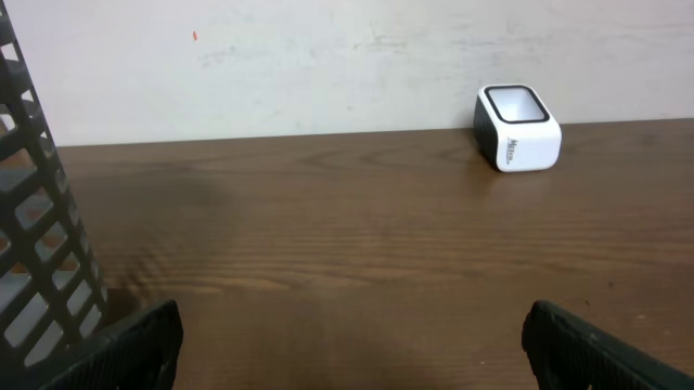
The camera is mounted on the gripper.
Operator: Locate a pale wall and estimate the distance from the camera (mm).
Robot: column 326, row 54, 539 mm
